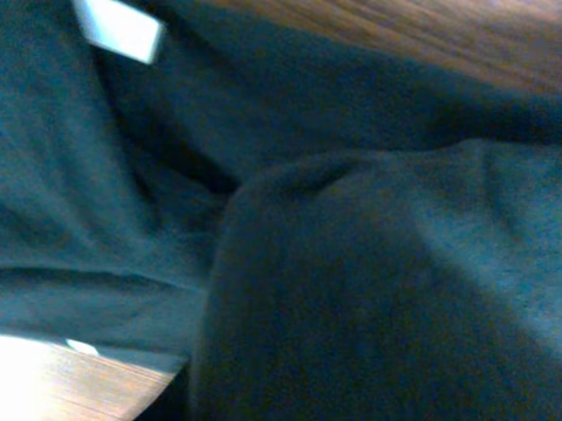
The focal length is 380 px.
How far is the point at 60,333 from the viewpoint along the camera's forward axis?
0.585ft

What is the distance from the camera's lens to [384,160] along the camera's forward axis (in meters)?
0.140

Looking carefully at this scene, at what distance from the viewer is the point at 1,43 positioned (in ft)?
0.354

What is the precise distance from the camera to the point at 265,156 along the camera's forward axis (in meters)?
0.146

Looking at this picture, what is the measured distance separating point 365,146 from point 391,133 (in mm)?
10

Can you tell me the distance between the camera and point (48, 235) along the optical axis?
5.65 inches

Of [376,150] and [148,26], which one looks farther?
[376,150]

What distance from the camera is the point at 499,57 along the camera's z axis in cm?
13.5

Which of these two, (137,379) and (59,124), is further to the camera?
(137,379)

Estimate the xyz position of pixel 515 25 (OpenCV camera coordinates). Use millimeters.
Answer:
(79, -62, 130)

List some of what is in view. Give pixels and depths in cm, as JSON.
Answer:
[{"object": "white label", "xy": [120, 29], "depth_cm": 11.5}]

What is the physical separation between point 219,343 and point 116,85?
10.1 cm

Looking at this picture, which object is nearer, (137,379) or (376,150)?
(376,150)

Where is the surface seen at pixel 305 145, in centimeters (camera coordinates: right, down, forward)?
(0.9, -2.5, 14.5)

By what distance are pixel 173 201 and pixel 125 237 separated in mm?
23

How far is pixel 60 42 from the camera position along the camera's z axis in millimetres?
113

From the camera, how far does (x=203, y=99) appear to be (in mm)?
139

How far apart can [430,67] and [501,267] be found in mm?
80
